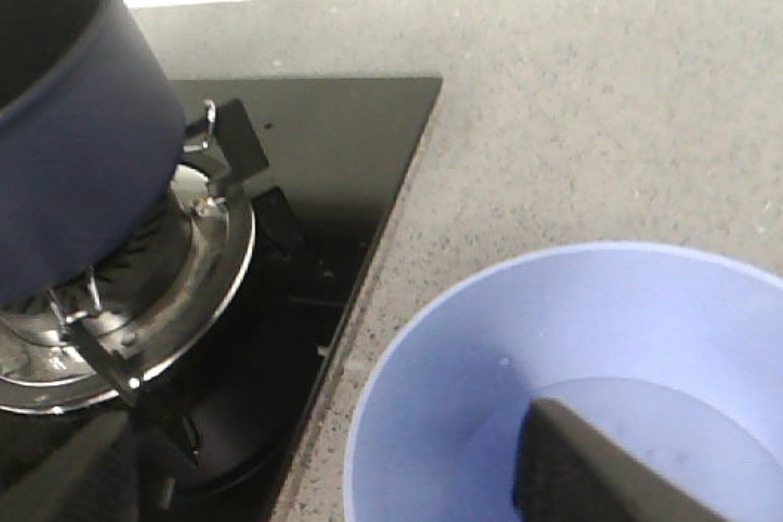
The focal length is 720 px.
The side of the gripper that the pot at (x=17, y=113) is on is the left.
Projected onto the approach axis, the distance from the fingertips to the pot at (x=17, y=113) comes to 6.3 inches.
